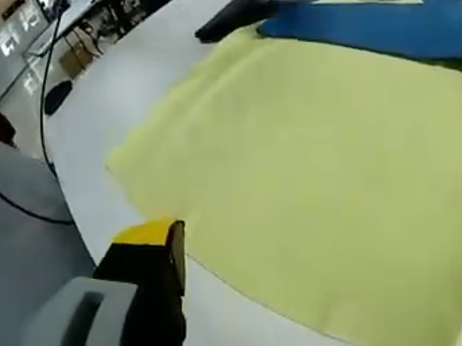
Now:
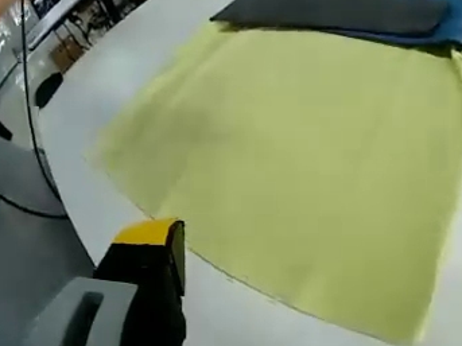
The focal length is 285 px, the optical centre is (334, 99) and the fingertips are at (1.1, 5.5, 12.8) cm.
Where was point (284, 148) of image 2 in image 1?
[310, 165]
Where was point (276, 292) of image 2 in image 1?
[297, 316]
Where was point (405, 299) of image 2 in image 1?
[431, 322]
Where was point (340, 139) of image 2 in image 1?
[367, 157]
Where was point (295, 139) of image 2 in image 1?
[321, 155]
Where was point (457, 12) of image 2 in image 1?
out of view
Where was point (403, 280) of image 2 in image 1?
[431, 303]
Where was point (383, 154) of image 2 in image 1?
[412, 172]
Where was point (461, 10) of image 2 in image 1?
out of view
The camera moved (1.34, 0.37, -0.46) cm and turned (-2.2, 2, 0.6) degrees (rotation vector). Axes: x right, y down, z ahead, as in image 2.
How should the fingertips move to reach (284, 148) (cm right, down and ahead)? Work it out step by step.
Same point in image 1: (310, 165)
Lens distortion: small
With the camera's turn undone = (310, 165) rotated by (2.2, -2, -0.6) degrees = (301, 154)
Disparity in x = 301 - 284 = 17 px
Pixels from centre = 301 - 334 = -33 px
Depth = (focal length * move right - pixels from centre * move ahead) / disparity = (285 * 1.34 - (-33) * (-0.46)) / 17 = (381.9 - 15.18) / 17 = 366.72 / 17 = 21.6 cm
Right of the camera = (x - centre x) * depth / focal length = (284 - 334) * 21.6 / 285 = -3.8 cm
Down from the camera = (y - centre y) * depth / focal length = (148 - 99) * 21.6 / 285 = 3.7 cm
Offset = (right, down, depth) - fingertips = (-3.8, 3.7, 21.6) - (1.1, 5.5, 12.8) = (-4.9, -1.8, 8.8) cm
Between the fingers? no
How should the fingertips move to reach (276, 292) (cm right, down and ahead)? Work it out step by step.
Same point in image 1: (297, 316)
Lens distortion: too large to triangulate
Depth ~ 13.8 cm
Right of the camera ~ -3.4 cm
Down from the camera ~ 11.5 cm
Offset = (right, down, depth) - fingertips = (-3.4, 11.5, 13.8) - (1.1, 5.5, 12.8) = (-4.5, 6.0, 1.0) cm
Between the fingers? no
